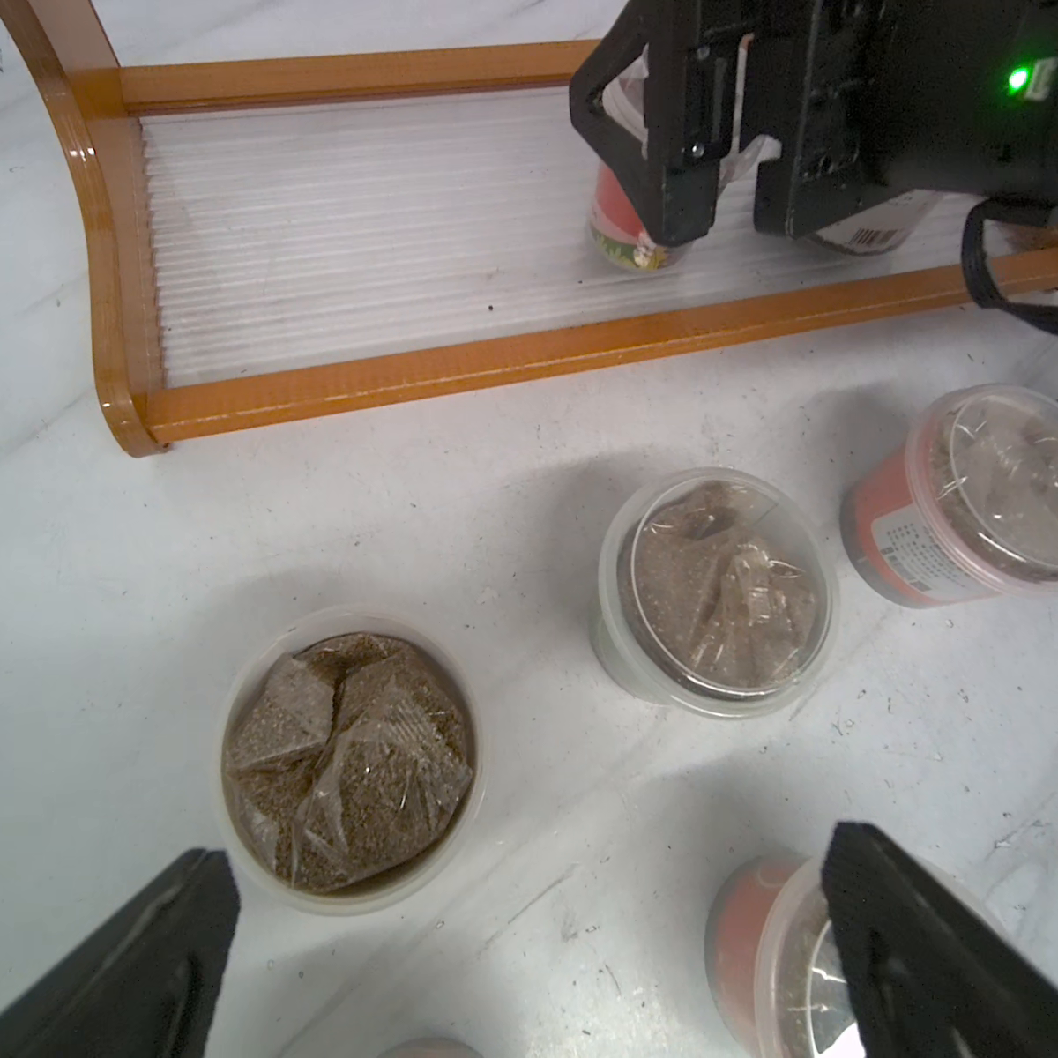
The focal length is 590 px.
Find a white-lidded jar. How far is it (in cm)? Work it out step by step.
Position in the image: (991, 512)
Opposite edges: (971, 388), (991, 595)
Size in the image = sqrt((991 - 971)^2 + (595 - 388)^2) = 208 px
Physical size ≈ 7.3 cm
Depth = focal length * physical size / size in the image = 590 * 7.3 / 208 = 20.7 cm
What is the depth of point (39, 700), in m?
0.210
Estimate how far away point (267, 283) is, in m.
0.272
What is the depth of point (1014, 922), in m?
0.227
